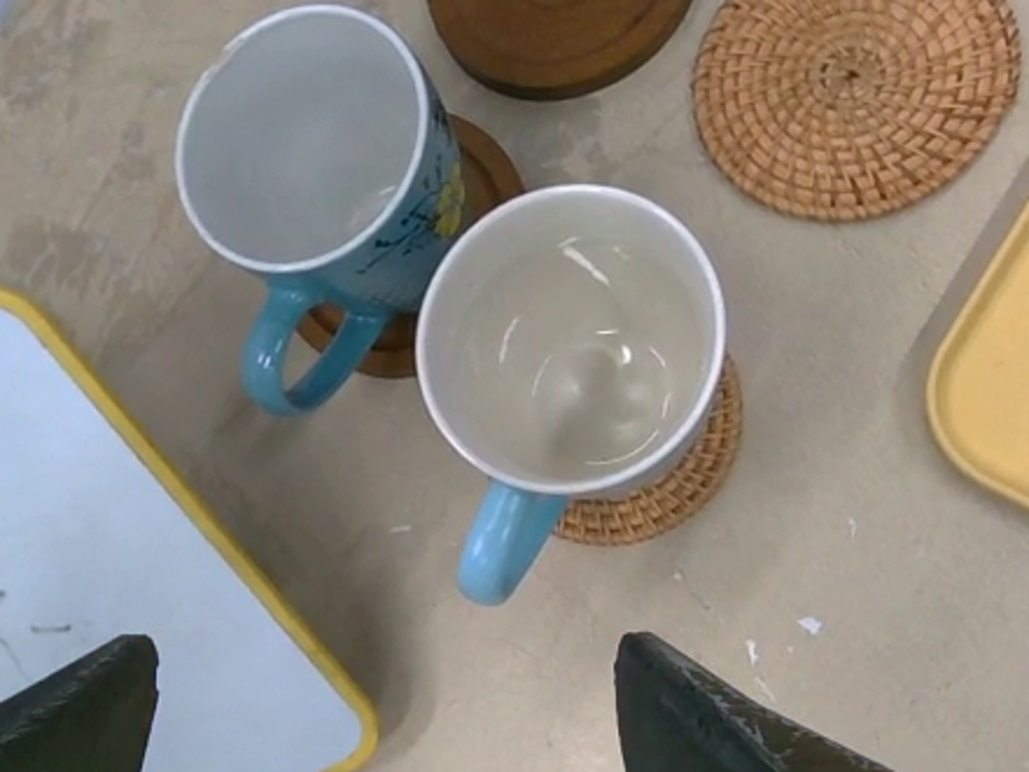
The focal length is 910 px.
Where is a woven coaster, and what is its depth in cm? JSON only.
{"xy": [855, 80], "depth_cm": 32.3}
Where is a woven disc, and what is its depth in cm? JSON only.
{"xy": [642, 516], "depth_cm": 33.5}
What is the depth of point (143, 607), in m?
0.312
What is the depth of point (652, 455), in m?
0.232
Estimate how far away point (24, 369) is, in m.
0.278
